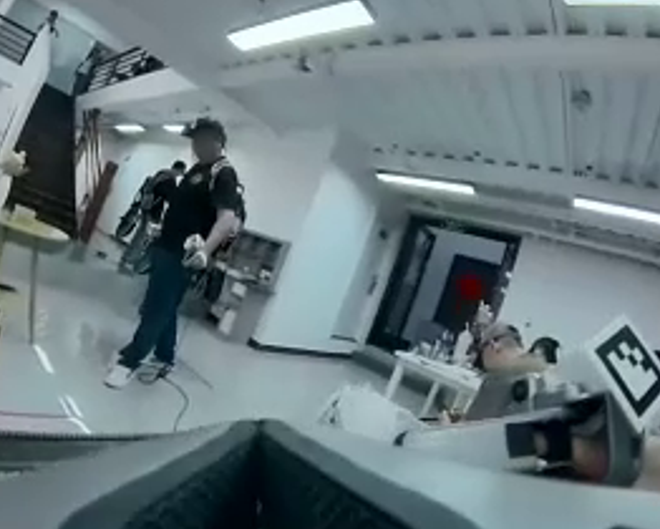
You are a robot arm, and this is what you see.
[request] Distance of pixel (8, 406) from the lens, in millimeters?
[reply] 1215 millimeters
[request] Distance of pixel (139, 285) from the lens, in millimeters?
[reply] 3739 millimeters
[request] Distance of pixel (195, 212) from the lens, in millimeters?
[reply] 2076 millimeters
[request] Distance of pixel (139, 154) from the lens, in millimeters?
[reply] 4837 millimeters
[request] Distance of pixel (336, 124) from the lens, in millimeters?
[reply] 4378 millimeters
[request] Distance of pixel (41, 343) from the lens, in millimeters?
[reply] 1872 millimeters
